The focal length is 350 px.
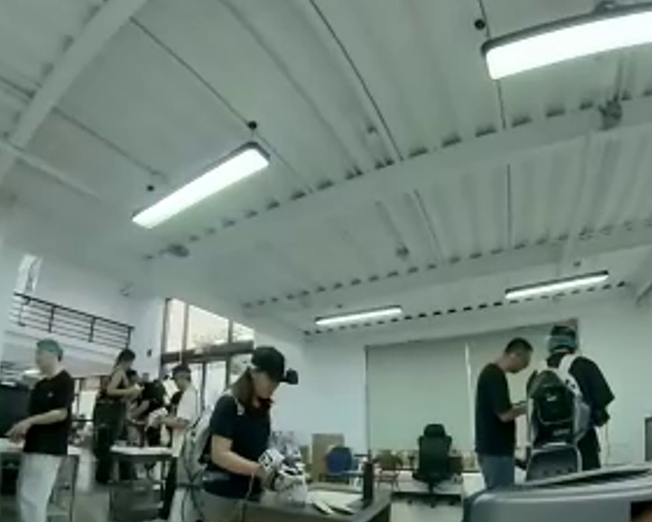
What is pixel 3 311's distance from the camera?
6.563 feet

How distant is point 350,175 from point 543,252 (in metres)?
2.39

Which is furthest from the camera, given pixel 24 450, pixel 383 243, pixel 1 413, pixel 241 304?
pixel 241 304

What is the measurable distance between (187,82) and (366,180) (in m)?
1.39

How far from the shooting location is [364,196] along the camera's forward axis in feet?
8.76

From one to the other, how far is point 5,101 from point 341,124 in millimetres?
2084

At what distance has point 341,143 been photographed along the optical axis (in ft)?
7.96

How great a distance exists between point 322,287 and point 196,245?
1.84 meters

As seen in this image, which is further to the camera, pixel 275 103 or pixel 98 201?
pixel 98 201

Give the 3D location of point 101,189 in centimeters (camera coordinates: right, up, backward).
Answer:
(-174.0, 65.3, -247.6)

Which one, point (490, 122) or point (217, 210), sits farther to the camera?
point (217, 210)

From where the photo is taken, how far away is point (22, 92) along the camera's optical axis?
1.56 meters

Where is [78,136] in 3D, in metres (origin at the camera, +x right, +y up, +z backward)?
(-1.568, 0.924, -1.975)

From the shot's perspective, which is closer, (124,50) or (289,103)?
(124,50)

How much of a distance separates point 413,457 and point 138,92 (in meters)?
5.45

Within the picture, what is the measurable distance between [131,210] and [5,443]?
7.277ft

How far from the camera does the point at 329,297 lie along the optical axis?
4597mm

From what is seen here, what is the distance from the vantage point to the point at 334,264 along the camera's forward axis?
13.175 ft

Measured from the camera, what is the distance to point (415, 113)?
7.331 ft

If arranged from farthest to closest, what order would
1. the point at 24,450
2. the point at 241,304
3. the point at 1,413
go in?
the point at 241,304, the point at 1,413, the point at 24,450

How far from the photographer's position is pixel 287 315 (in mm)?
4931

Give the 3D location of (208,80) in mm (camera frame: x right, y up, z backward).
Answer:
(-593, 1031, -1855)

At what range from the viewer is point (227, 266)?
391.2cm
